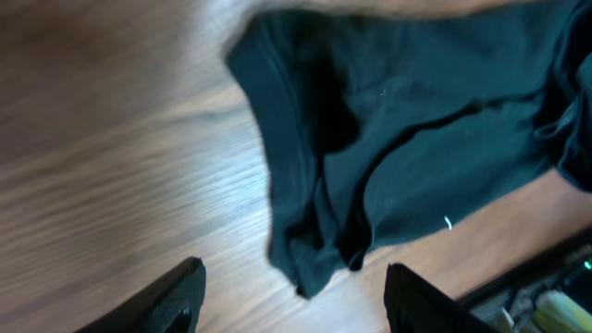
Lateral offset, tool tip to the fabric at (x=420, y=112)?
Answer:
Something like 7.3 centimetres to the right.
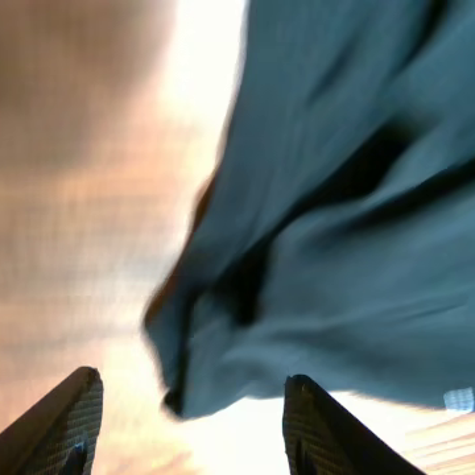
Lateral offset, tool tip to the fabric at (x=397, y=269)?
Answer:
Something like 8.4 centimetres to the right.
